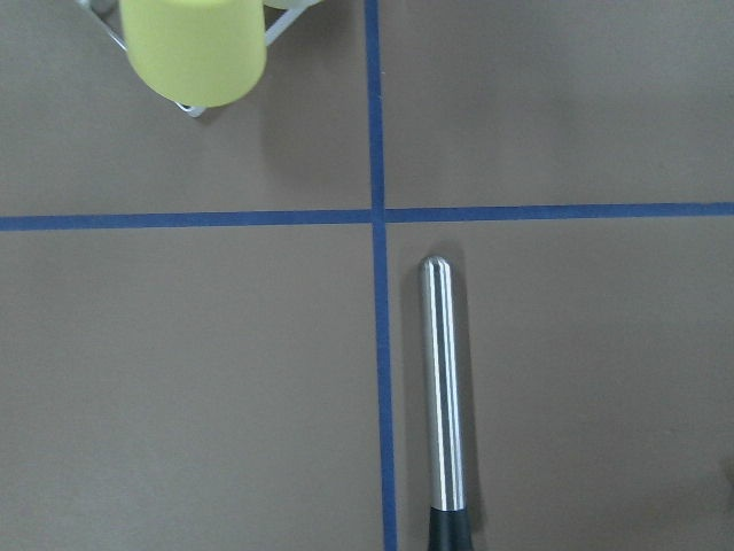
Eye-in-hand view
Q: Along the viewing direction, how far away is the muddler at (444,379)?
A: 15.3 in.
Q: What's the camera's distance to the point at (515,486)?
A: 15.1 in.
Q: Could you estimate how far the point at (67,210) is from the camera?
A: 15.9 in.
